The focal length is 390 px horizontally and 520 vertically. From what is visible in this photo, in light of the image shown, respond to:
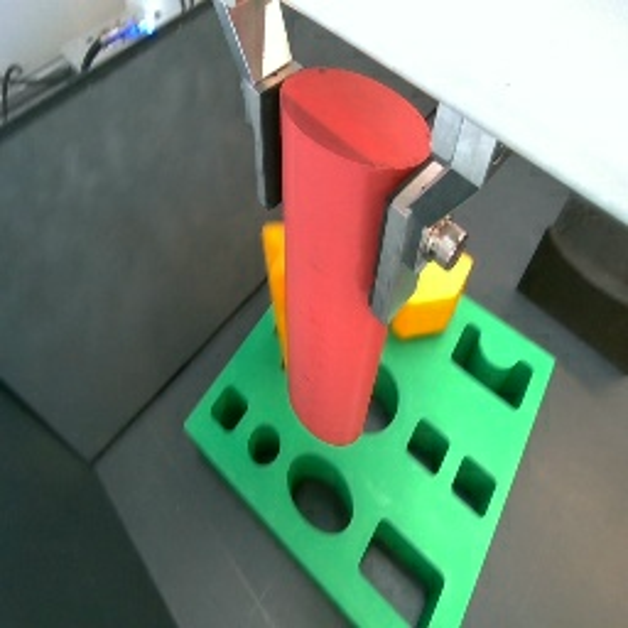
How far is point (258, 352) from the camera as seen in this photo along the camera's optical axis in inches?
13.72

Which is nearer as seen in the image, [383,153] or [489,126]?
[489,126]

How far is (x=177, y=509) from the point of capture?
1.119 feet

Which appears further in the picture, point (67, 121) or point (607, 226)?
point (607, 226)

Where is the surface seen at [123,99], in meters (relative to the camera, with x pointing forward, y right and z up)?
(0.355, -0.170, 0.152)

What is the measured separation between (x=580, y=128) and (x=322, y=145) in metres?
0.077

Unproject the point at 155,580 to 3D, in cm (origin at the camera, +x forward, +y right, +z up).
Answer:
(31.7, -12.6, -16.5)

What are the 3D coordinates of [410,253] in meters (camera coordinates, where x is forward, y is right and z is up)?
(0.128, 0.035, 0.016)

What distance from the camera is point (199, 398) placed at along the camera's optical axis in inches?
15.19

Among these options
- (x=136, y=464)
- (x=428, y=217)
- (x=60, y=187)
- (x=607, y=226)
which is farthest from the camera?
(x=607, y=226)

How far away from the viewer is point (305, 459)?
31.6cm

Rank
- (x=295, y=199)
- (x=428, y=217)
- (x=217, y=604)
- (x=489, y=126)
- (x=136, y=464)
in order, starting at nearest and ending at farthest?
(x=489, y=126), (x=428, y=217), (x=295, y=199), (x=217, y=604), (x=136, y=464)

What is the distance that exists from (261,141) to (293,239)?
1.23 inches

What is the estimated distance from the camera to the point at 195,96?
388 millimetres

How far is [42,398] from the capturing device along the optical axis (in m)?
0.336

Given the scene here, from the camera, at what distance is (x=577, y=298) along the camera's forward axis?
0.375 meters

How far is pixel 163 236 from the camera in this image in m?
0.380

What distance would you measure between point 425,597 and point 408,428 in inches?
3.94

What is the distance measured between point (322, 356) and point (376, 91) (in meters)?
0.088

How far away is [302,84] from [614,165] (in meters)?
0.104

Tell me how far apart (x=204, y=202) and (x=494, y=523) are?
0.339m

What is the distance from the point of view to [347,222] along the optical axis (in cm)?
13.7
